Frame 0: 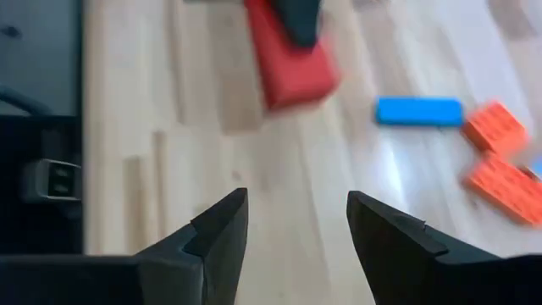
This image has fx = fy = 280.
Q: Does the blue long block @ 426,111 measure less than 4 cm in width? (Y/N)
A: Y
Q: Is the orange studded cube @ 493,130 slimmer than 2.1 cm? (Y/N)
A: N
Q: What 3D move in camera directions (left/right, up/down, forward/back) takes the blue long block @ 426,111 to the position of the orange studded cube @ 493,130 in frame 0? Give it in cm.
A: right: 5.0 cm, down: 2.0 cm and back: 1.9 cm
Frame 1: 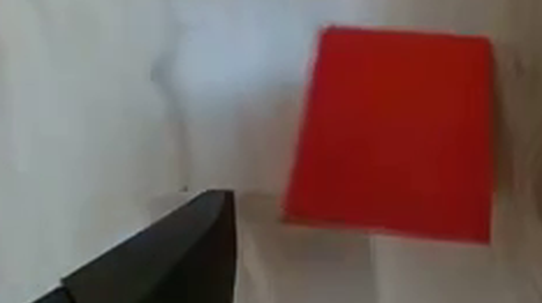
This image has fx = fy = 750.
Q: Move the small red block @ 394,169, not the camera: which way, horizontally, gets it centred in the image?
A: left
